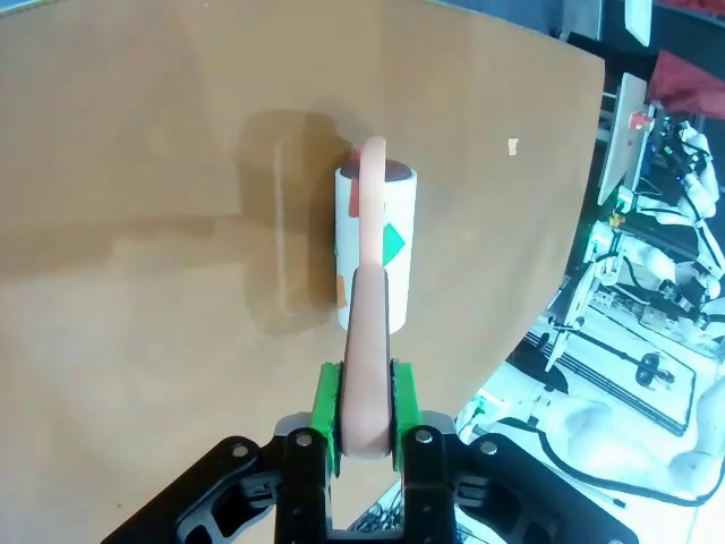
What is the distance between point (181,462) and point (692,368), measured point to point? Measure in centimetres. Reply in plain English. Measured point to point, point (181,462) and point (692,368) are 471.7 cm apart.
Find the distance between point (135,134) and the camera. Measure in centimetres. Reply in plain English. The depth of point (135,134) is 13.8 cm.
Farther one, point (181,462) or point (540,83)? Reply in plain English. Looking at point (181,462) and point (540,83), the one further back is point (540,83).
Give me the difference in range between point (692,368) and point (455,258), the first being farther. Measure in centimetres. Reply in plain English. Depth-wise, point (692,368) exceeds point (455,258) by 280.6 cm.
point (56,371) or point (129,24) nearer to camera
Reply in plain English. From the camera's viewpoint, the closer of point (56,371) and point (129,24) is point (129,24).
